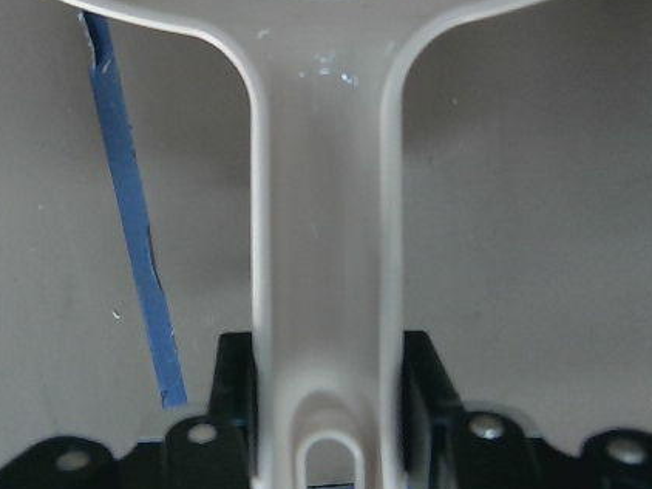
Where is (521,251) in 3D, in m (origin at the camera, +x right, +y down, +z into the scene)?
(0.067, 0.002, 0.256)

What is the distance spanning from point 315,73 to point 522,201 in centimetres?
11.6

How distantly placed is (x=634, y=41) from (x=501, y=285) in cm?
9.1

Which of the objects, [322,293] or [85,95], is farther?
[85,95]

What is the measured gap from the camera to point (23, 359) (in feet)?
0.89

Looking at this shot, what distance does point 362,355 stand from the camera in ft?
0.52

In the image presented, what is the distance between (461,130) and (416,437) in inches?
5.09

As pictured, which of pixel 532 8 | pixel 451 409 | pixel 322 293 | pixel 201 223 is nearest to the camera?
pixel 451 409

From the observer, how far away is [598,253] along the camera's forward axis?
0.26m

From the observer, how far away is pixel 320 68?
6.27 inches

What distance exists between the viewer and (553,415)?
0.28 m

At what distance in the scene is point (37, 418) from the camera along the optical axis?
0.28 metres

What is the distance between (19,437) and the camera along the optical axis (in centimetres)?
28.2

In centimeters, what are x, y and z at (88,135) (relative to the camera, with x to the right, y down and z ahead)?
(-8.1, -3.7, 24.0)

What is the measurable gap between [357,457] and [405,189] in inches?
4.46

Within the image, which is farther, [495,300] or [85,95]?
[495,300]

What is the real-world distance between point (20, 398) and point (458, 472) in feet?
0.73

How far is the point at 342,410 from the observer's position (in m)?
0.16

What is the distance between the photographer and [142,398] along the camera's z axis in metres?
0.28

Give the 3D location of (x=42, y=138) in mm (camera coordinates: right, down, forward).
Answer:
(-97, -36, 240)

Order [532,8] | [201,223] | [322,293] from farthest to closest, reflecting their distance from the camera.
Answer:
[201,223] > [532,8] > [322,293]

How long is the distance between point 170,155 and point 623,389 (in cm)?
18.5

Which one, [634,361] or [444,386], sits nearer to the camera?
[444,386]
